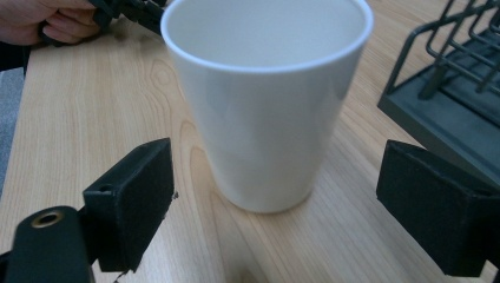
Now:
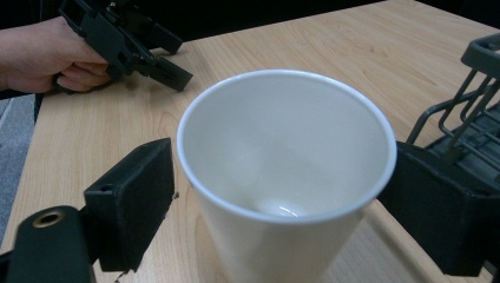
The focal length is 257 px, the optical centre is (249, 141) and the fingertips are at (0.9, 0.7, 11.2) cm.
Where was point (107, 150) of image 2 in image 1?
[101, 95]
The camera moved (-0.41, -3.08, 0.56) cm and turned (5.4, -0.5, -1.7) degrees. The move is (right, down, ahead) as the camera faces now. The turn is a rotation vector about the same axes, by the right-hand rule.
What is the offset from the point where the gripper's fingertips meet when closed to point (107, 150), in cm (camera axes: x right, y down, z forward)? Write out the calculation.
Match in image 1: (101, 95)
Lens distortion: small
Without the rotation = (101, 95) rotated by (-5.4, 0.5, 1.7) degrees = (107, 116)
Parallax in y = 116 - 150 = -34 px
Pixels from centre = 116 - 141 = -25 px
Depth = (focal length * move down - pixels from centre * move ahead) / parallax = (257 * (-3.08) - (-25) * 0.56) / (-34) = (-791.56 - (-14)) / (-34) = -777.56 / (-34) = 22.9 cm
Right of the camera = (x - centre x) * depth / focal length = (107 - 249) * 22.9 / 257 = -12.7 cm
Down from the camera = (y - centre y) * depth / focal length = (150 - 141) * 22.9 / 257 = 0.8 cm
From the fingertips = (right, down, depth) - fingertips = (-12.7, 0.8, 22.9) - (0.9, 0.7, 11.2) = (-13.6, 0.1, 11.7) cm
Between the fingers? no
